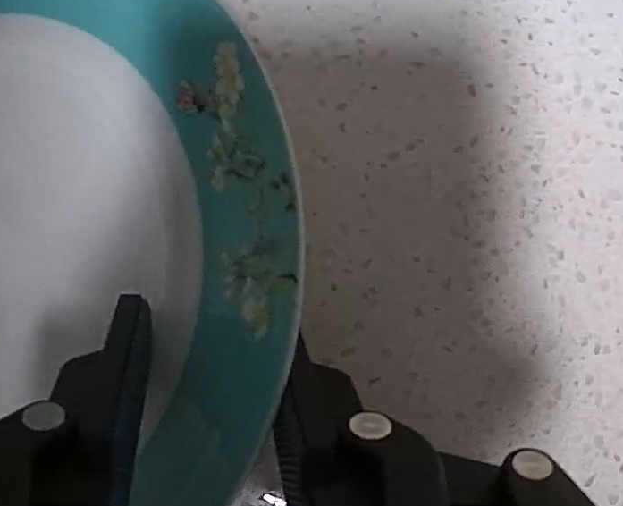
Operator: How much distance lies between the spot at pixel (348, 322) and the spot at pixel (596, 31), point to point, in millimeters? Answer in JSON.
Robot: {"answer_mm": 123}
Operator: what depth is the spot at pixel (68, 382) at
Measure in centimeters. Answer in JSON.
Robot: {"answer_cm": 9}
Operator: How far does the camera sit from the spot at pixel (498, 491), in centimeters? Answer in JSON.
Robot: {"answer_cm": 8}
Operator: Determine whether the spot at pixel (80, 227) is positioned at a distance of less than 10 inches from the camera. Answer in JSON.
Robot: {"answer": true}
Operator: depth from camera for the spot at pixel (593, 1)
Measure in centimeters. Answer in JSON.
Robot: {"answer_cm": 15}
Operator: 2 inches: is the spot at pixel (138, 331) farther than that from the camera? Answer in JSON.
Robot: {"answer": true}
